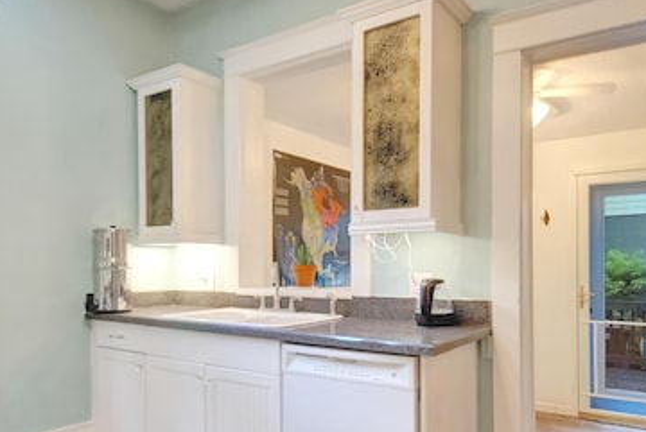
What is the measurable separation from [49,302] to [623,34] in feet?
9.90

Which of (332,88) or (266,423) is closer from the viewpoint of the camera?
(266,423)

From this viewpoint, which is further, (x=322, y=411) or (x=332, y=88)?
(x=332, y=88)

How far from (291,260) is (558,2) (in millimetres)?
2253

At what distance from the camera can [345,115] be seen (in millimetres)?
4222

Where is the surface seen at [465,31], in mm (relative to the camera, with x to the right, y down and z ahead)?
(645, -837, 2636)

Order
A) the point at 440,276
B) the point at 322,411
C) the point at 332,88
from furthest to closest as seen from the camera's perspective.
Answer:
the point at 332,88
the point at 440,276
the point at 322,411

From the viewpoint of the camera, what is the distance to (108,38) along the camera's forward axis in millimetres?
3290

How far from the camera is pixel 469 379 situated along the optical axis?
7.53 ft

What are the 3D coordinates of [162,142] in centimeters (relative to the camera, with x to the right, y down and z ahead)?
(-98, -44, 324)

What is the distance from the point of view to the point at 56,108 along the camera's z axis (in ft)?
9.72

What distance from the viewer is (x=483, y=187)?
2515 mm

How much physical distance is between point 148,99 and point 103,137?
0.37 meters

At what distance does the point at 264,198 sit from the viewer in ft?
11.1

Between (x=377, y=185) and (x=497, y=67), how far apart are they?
0.75 meters

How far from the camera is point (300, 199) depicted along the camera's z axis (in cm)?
406

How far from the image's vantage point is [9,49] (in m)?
2.78

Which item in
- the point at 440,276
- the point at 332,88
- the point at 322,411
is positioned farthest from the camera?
the point at 332,88

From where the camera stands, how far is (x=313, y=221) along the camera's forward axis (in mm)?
4188

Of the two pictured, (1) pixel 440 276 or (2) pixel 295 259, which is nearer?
(1) pixel 440 276

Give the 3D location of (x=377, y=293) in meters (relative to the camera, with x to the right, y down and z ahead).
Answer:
(0.27, 0.40, 2.70)

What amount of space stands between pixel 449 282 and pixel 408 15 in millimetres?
1186

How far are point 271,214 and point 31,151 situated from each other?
1.45 m
